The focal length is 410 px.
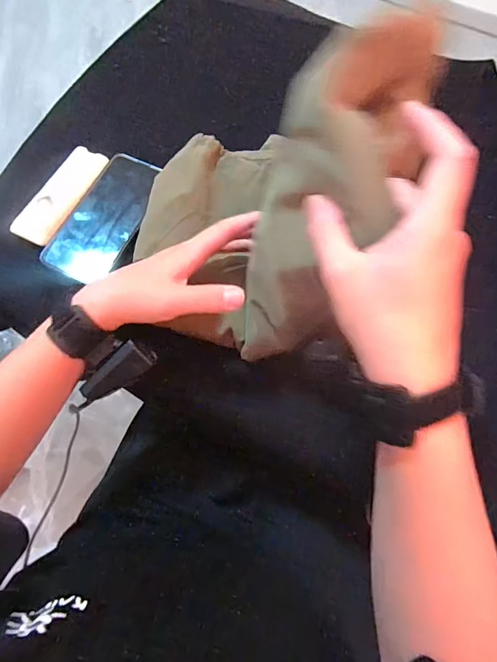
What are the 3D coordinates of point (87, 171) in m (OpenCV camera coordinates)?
(-0.188, -0.187, 0.457)

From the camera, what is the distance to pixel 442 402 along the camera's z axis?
0.238 m

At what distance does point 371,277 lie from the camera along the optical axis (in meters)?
0.226

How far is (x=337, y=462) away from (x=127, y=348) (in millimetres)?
222

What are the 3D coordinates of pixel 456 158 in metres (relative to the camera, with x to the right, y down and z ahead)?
(0.107, -0.090, 0.211)

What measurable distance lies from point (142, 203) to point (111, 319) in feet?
0.600

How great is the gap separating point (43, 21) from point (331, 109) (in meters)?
2.015

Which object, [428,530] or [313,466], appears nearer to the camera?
[428,530]

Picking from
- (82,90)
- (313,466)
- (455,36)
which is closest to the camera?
(313,466)

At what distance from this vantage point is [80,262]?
1.395 feet

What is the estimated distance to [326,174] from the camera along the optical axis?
255 mm

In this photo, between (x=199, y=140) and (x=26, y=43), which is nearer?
(x=199, y=140)

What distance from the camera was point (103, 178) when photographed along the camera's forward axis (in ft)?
1.502

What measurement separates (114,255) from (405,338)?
325 mm

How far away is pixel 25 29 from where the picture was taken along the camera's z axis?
1563 millimetres

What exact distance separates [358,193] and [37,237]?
0.345 m

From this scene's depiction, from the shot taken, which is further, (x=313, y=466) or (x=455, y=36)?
(x=455, y=36)

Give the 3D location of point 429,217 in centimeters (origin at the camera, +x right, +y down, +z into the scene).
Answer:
(9.5, -6.1, 21.8)

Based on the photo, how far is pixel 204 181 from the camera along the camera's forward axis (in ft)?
1.445

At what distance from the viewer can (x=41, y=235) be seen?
42.7 cm

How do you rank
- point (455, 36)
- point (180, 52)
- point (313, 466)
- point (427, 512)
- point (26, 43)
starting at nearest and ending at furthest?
point (427, 512) → point (313, 466) → point (180, 52) → point (26, 43) → point (455, 36)

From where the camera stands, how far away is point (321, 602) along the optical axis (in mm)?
367

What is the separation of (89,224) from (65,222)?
0.027 metres
